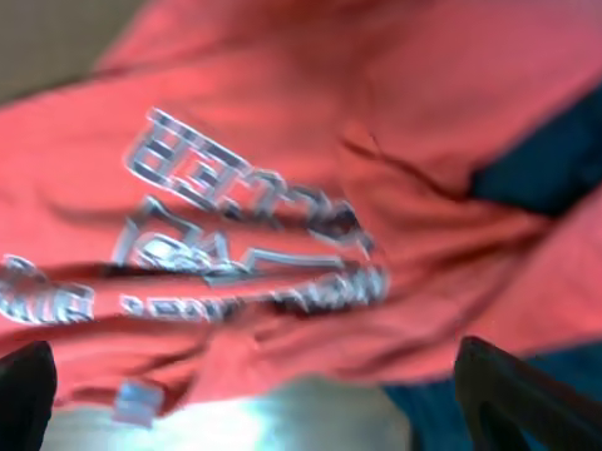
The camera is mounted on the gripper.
**How much space is there between your fingertips and the coral-red T-shirt at 267,188?
Options: 8 inches | 4 inches | 2 inches**
8 inches

**How far must the arm move sideways so the gripper is aligned with the dark-navy T-shirt at 593,125?
Options: right: 9 inches | left: 9 inches**
right: 9 inches

**Camera distance of the dark-navy T-shirt at 593,125?
Options: 11 inches | 5 inches | 24 inches**
11 inches

**need the TCP aimed at the dark-navy T-shirt at 593,125, camera frame up or down?
Options: down | up**
up

